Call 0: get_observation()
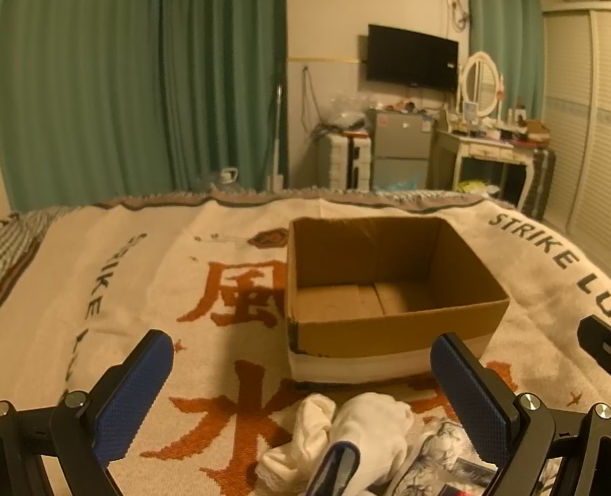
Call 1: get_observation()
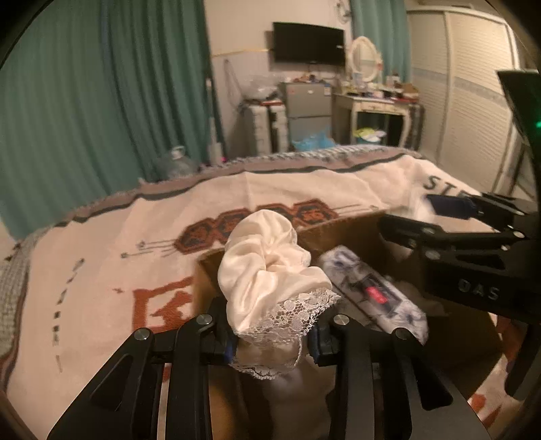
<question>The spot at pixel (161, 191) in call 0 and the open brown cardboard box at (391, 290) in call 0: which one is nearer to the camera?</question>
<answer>That would be the open brown cardboard box at (391, 290) in call 0.</answer>
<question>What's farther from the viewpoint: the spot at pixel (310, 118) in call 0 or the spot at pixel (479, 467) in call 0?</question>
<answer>The spot at pixel (310, 118) in call 0.</answer>
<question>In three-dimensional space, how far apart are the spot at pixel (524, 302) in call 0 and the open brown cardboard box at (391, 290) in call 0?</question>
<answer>Straight line: 0.20 meters.</answer>
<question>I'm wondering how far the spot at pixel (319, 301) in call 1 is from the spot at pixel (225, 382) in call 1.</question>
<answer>Looks like 0.10 meters.</answer>
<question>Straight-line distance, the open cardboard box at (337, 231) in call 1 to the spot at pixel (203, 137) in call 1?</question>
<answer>Around 1.97 meters.</answer>
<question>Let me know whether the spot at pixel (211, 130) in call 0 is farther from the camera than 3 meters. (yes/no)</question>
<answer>No.</answer>
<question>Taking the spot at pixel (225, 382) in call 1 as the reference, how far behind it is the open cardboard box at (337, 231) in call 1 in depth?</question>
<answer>The gap is 0.06 meters.</answer>
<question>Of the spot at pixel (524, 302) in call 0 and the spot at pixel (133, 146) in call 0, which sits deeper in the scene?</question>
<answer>That's the spot at pixel (133, 146) in call 0.</answer>
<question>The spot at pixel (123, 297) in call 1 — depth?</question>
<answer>Estimated at 0.22 meters.</answer>
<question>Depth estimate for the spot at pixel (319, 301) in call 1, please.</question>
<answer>Depth: 0.08 meters.</answer>
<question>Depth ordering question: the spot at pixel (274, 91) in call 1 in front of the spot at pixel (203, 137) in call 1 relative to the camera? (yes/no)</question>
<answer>Yes.</answer>
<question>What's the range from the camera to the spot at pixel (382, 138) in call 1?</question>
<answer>Looks like 2.00 meters.</answer>
